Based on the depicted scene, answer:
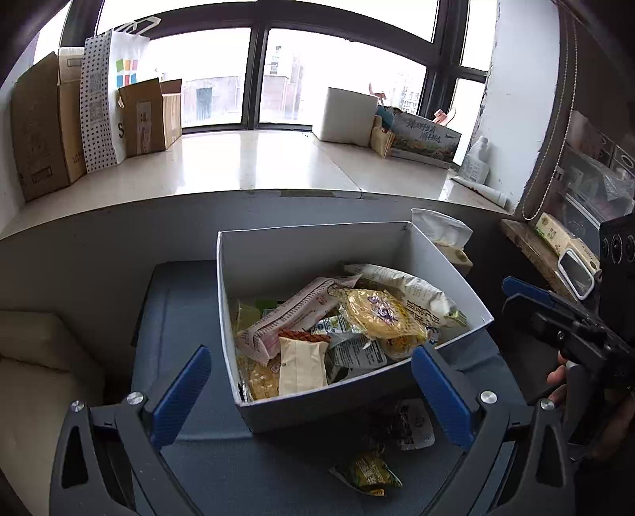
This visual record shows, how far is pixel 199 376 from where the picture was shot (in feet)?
0.305

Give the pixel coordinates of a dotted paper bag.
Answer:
[103,99]

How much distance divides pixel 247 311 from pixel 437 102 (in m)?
1.083

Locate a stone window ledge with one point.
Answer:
[238,166]

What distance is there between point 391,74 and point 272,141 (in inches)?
24.26

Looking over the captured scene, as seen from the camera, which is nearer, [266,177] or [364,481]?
[364,481]

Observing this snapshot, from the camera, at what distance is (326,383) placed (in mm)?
232

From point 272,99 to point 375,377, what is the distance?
2.952 ft

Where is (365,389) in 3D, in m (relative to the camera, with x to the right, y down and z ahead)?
(0.047, 0.104, 0.200)

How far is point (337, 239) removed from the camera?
0.341 meters

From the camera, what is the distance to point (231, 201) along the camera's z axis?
1.167 feet

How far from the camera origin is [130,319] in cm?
45.1

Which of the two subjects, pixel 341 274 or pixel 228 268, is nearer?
pixel 228 268

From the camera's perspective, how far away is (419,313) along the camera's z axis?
0.907 feet

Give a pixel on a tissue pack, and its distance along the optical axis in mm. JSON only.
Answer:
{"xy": [443, 234], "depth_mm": 387}

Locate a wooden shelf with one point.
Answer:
[531,246]

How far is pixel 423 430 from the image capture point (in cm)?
24.0

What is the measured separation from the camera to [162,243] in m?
0.364

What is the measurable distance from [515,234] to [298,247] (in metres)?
0.596

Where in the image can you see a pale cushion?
(35, 357)

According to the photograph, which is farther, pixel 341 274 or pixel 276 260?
pixel 341 274

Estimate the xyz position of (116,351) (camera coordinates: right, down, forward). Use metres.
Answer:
(-0.570, 0.221, 0.513)

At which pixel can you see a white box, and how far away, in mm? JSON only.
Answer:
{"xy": [301, 253], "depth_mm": 336}
